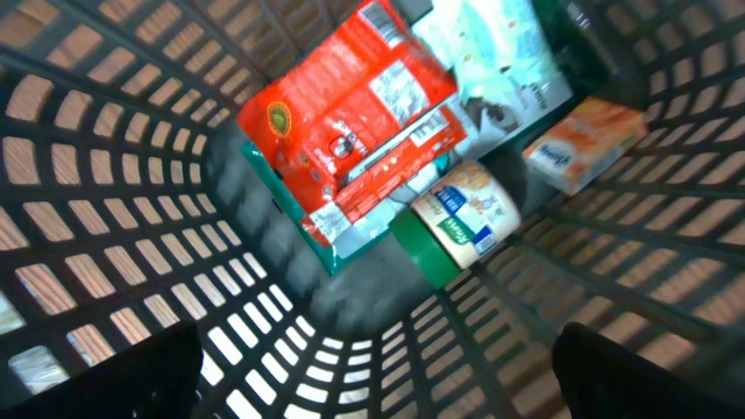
[request] Do you think the green lid is too wide for the gripper fingers if they open to 10 mm? Yes or no?
[reply] yes
[request] Relative to the green lid at 435,263, how far left/right, up/down and forward/back is the orange pack at 324,121, using the camera's directions? [millimetres]
[reply] left: 84 mm / up: 108 mm / forward: 25 mm
